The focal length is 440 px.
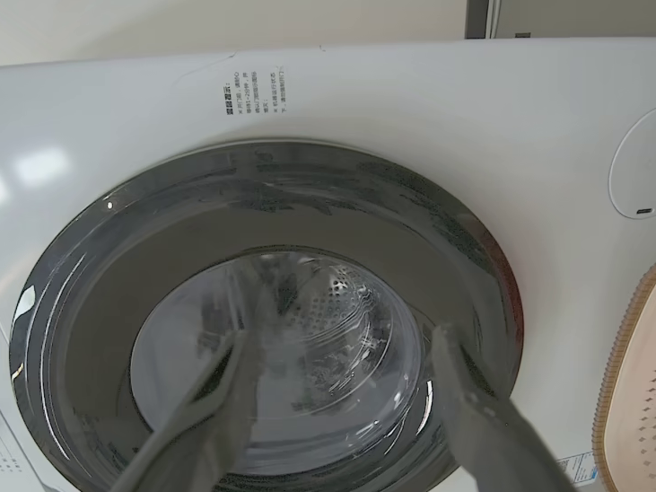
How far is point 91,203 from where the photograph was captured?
12.18 inches

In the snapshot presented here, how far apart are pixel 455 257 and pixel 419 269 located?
0.092 ft

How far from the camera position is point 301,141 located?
29.8 centimetres

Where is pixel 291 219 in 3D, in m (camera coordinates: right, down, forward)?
(-0.025, -0.018, 0.306)

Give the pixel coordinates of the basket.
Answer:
(650, 410)

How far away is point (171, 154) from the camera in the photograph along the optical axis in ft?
1.053

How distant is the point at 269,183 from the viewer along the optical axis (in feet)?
0.964

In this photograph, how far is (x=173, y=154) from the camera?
1.053 feet

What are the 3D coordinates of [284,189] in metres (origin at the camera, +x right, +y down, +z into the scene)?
(-0.029, -0.036, 0.295)

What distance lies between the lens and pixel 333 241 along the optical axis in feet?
1.036

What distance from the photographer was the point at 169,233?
0.307m

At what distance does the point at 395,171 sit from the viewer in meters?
0.302
